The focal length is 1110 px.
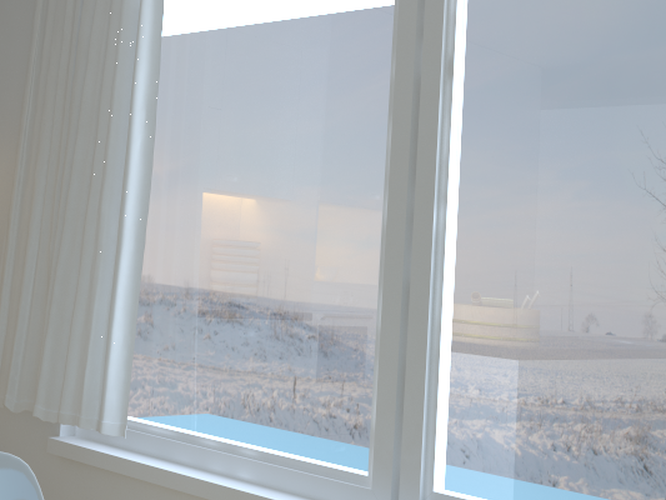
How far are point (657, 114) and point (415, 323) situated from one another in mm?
824

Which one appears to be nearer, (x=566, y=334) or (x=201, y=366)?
(x=566, y=334)

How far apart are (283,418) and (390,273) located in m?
0.58

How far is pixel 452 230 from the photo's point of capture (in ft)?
9.76

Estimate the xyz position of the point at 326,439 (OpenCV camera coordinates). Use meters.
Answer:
(-0.02, 0.53, 3.21)

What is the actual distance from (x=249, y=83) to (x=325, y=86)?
0.32 m

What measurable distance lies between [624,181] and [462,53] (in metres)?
0.58

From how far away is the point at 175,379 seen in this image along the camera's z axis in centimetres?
361

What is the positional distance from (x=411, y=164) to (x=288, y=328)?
2.11 ft

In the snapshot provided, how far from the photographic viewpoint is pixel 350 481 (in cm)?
313

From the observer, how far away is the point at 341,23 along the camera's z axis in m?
3.26

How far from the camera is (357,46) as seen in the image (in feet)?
10.5

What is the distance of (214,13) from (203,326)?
1.03 meters

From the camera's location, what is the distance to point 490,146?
115 inches

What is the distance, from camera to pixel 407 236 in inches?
120

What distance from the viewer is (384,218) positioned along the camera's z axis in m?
3.10

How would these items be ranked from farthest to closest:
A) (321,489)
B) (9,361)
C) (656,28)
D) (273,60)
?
(9,361) → (273,60) → (321,489) → (656,28)

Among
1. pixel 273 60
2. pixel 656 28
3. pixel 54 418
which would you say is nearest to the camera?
pixel 656 28

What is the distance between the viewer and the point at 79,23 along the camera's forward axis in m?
3.82

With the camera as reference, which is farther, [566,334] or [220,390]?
[220,390]

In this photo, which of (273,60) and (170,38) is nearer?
(273,60)

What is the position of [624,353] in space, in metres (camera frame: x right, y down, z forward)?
(0.67, 0.23, 2.67)

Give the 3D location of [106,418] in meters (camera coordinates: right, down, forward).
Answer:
(-0.71, 0.53, 3.52)
